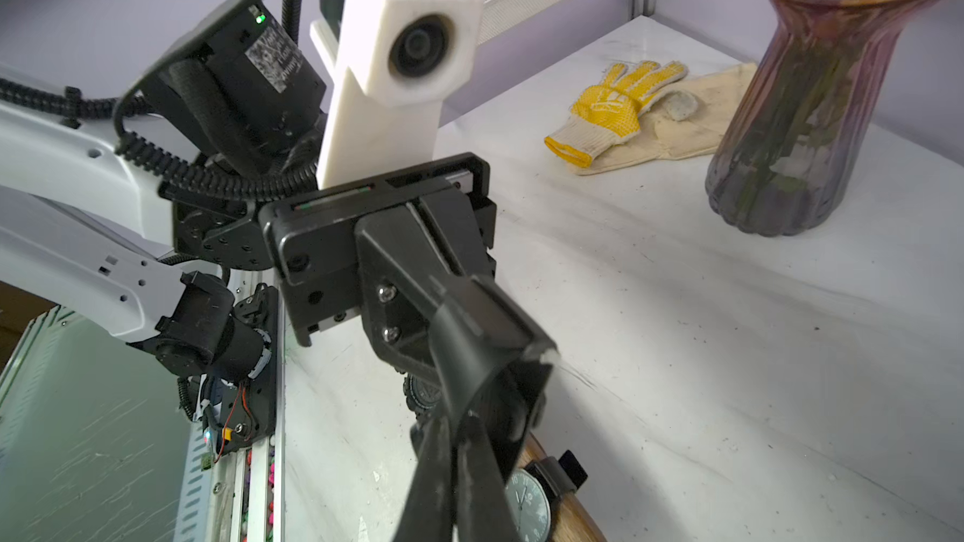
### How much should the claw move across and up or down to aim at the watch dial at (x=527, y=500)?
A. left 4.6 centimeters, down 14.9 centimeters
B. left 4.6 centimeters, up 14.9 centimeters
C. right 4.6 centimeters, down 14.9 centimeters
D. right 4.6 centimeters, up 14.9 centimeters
C. right 4.6 centimeters, down 14.9 centimeters

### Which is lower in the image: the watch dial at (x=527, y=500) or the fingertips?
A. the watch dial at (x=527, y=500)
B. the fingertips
A. the watch dial at (x=527, y=500)

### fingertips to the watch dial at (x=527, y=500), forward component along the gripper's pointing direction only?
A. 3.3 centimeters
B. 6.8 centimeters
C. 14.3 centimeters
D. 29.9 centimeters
B. 6.8 centimeters

